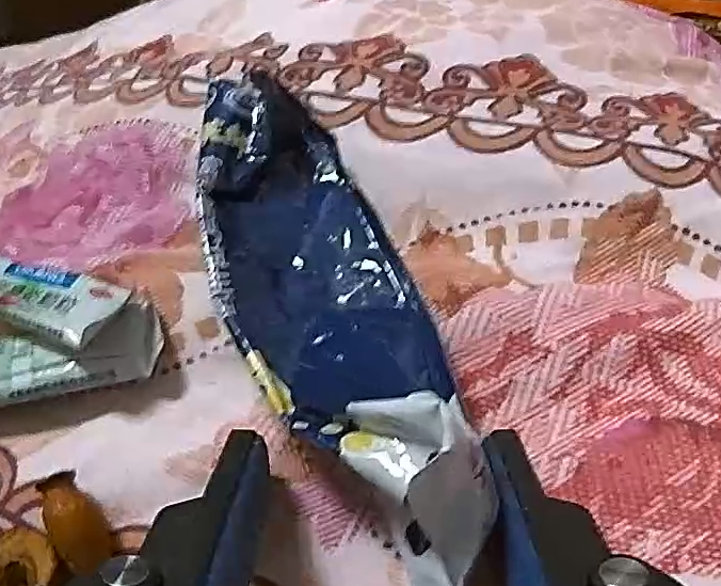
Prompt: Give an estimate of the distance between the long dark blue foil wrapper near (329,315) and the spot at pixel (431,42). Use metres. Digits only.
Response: 0.117

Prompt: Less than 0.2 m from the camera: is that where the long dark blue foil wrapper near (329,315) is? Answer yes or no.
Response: Yes

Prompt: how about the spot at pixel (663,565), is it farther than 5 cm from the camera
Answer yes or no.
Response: Yes

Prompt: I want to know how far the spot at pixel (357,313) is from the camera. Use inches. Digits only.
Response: 5.1

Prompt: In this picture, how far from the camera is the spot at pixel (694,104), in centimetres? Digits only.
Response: 17.8

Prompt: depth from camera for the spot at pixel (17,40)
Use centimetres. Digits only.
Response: 84.6

